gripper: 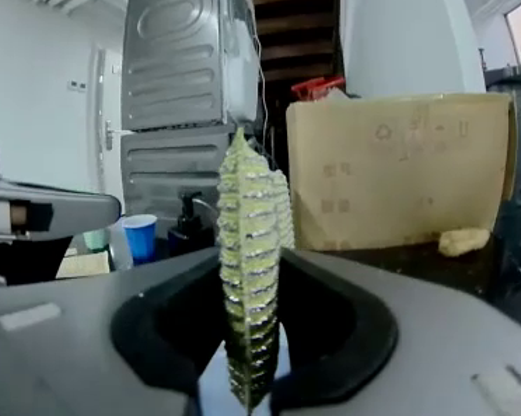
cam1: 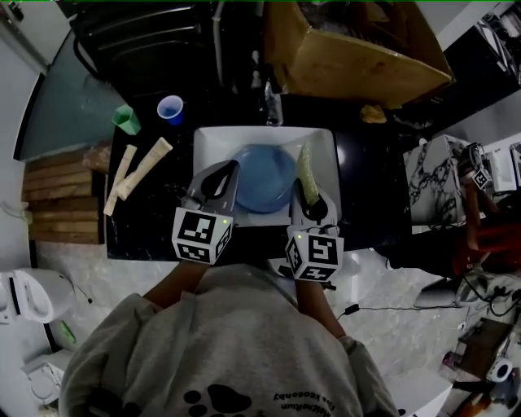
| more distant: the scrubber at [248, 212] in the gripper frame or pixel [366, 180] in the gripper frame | pixel [366, 180] in the gripper frame |
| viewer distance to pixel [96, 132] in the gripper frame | 1.863 m |
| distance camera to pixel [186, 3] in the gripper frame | 0.524 m |
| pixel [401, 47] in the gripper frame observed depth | 0.702 m |
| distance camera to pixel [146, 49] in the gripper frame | 0.609 m |
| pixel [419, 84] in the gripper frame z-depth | 0.669 m |
